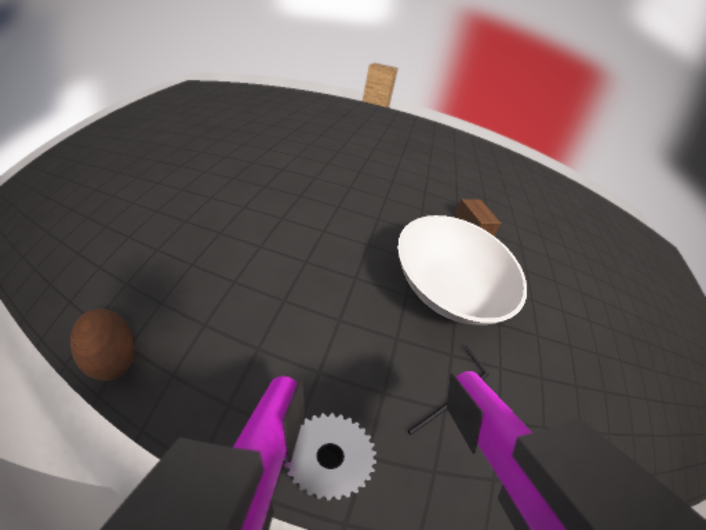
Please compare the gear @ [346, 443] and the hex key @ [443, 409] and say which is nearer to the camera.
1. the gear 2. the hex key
1.
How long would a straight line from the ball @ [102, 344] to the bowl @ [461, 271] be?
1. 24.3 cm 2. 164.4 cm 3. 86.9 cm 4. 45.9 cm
1.
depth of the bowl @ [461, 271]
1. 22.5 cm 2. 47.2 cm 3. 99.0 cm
1.
